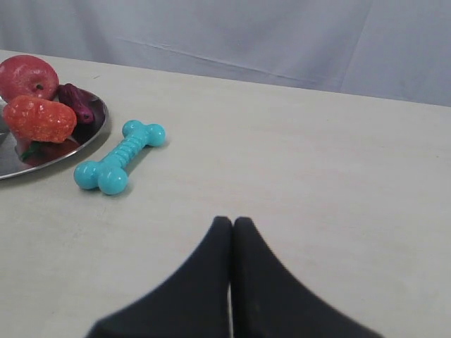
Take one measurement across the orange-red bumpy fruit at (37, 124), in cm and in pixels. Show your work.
Physical size ~ 5.1 cm
Endpoints: (35, 140), (43, 99)
Size in pixels = sqrt((43 - 35)**2 + (140 - 99)**2) = 42 px
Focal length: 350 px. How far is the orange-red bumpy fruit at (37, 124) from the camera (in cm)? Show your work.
Distance from the camera = focal length * physical size / size in pixels = 350 * 5.1 / 42 = 42.5 cm
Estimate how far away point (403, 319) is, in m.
0.287
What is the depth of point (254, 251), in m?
0.091
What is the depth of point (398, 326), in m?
0.282
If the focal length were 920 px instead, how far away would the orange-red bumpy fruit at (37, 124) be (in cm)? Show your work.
Distance from the camera = focal length * physical size / size in pixels = 920 * 5.1 / 42 = 111.7 cm
